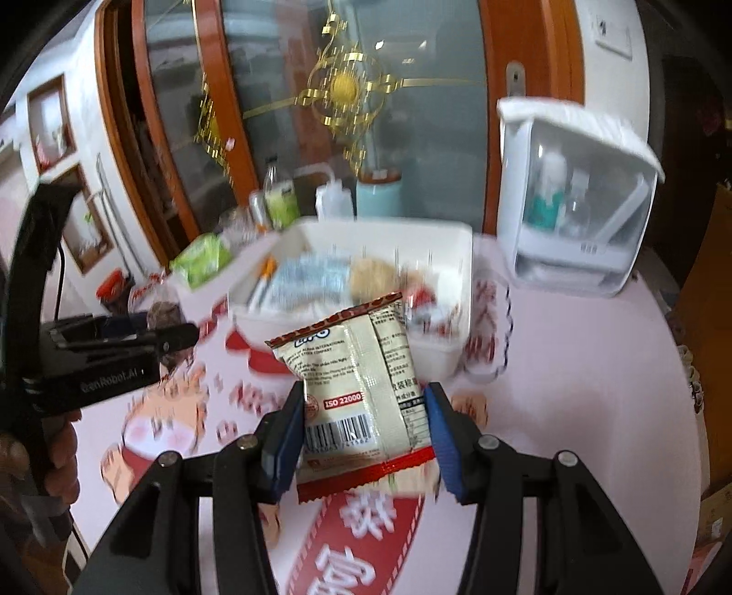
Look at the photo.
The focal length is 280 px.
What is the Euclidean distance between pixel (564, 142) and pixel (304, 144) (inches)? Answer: I'd say 21.9 inches.
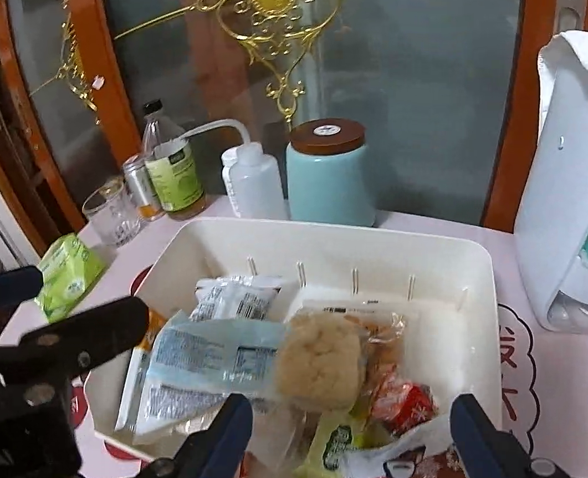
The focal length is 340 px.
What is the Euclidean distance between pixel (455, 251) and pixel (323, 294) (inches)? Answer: I'd say 5.8 inches.
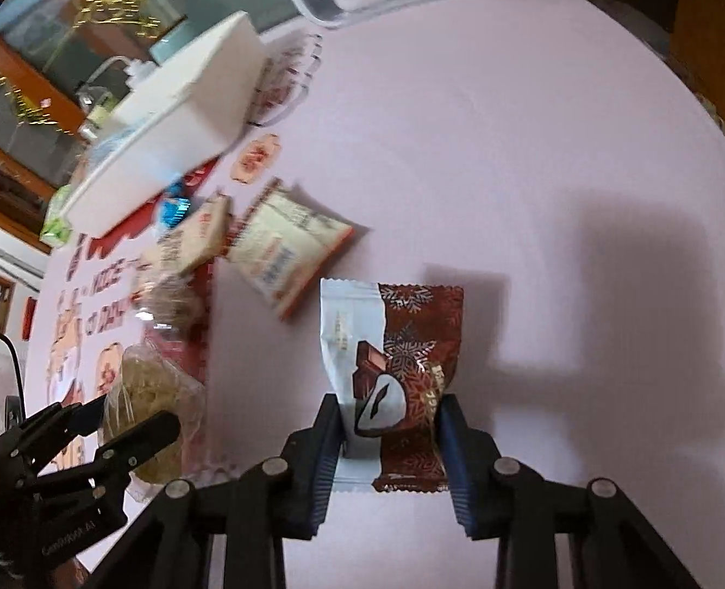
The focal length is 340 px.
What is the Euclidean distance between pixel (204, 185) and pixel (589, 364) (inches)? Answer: I'd say 13.3 inches.
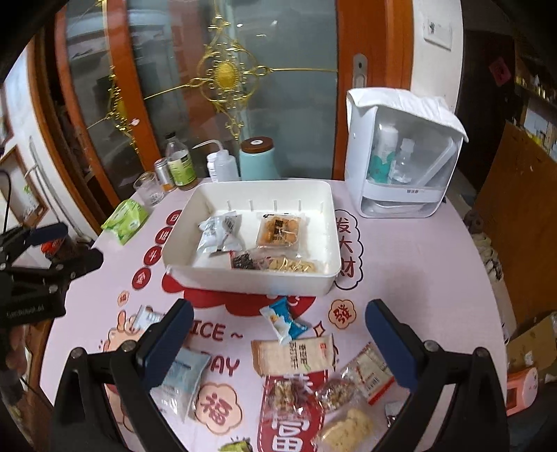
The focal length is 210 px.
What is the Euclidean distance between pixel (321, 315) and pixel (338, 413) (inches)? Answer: I'd say 6.7 inches.
